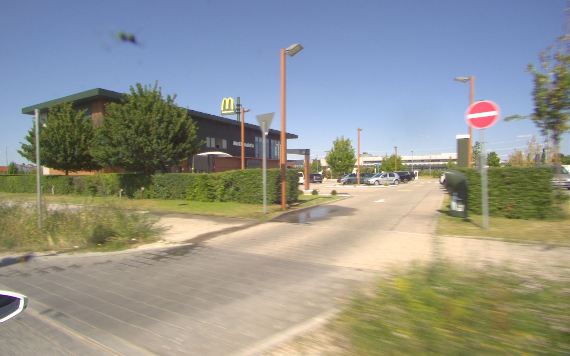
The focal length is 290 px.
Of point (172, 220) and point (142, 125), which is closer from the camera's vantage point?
point (172, 220)

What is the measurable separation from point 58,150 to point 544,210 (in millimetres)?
26871

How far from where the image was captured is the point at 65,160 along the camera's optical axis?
69.5ft

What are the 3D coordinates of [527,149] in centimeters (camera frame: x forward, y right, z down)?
(6987, 5802, -795)

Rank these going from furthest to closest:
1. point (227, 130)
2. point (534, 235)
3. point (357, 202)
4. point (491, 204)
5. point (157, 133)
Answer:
point (227, 130) → point (157, 133) → point (357, 202) → point (491, 204) → point (534, 235)

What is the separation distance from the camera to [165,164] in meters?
16.6

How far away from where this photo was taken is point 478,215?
9008mm

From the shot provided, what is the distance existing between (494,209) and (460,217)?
132 centimetres

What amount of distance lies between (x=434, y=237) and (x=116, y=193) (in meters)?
18.3

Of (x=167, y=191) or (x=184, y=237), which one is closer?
(x=184, y=237)

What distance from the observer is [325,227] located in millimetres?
7654

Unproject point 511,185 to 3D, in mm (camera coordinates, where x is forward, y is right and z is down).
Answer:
(8539, 6616, 59)

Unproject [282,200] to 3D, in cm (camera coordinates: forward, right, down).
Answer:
(1121, -12, 65)

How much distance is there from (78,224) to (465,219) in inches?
403

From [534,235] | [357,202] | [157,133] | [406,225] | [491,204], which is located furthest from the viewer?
[157,133]

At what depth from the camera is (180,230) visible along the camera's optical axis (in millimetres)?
7708

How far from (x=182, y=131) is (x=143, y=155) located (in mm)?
2724

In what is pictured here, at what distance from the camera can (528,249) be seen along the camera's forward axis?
209 inches

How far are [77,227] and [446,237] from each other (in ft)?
27.6

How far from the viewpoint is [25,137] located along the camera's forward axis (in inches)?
826

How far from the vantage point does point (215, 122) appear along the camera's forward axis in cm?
4253

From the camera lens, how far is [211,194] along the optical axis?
1474 centimetres

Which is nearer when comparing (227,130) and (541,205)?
(541,205)
